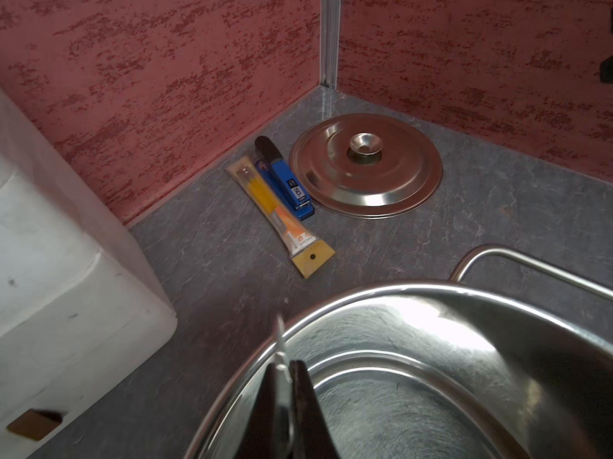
Input: Tell me: the point at <115, 174> or the silver spoon located at <281, 342>, which is nearer the camera?
Output: the silver spoon located at <281, 342>
Input: nearer the camera? the point at <472, 43> or the point at <157, 267>
Output: the point at <157, 267>
Input: Tell which is farther away: the point at <356, 108> or the point at <164, 83>.
Output: the point at <356, 108>
Input: If you measured from the camera, would the point at <260, 378> or the point at <83, 122> be closer?
Output: the point at <260, 378>
Input: The point at <164, 83> and the silver spoon located at <281, 342>: distance? (Unit: mm) A rough figure will do.
Output: about 417 millimetres
